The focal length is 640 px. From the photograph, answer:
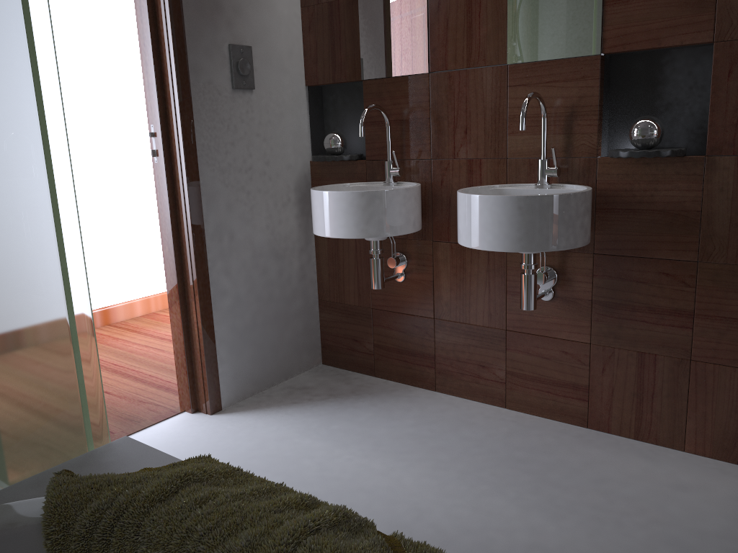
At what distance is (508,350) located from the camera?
2410 millimetres

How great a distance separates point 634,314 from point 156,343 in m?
2.44

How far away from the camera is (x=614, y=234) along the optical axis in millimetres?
2085

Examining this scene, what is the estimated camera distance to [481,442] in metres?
2.21

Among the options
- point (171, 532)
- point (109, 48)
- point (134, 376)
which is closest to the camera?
point (171, 532)

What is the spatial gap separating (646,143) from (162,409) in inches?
79.9

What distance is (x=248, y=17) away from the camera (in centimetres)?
247

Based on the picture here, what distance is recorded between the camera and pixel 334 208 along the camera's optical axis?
2252 mm

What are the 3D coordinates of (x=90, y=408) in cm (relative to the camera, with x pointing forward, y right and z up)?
(131, -57, -27)

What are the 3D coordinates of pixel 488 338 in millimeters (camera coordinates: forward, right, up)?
(2450, 460, -236)

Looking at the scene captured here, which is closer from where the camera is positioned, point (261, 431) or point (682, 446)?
point (682, 446)

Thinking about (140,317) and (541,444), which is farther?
(140,317)

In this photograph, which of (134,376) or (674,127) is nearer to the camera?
(674,127)

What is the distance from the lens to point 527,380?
7.82 ft

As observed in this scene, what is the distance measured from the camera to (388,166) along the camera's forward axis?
8.19 ft

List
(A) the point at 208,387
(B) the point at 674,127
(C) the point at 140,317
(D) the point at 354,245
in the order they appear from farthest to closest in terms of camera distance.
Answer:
(C) the point at 140,317, (D) the point at 354,245, (A) the point at 208,387, (B) the point at 674,127

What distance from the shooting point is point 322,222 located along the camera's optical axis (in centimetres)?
230

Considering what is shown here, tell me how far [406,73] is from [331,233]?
0.70 meters

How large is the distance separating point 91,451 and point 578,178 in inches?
65.0

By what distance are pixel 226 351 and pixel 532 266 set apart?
1243mm

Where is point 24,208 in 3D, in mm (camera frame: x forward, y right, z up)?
(1164, -628, 124)

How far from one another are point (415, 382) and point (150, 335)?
5.52 ft

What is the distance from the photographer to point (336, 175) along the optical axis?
275 cm
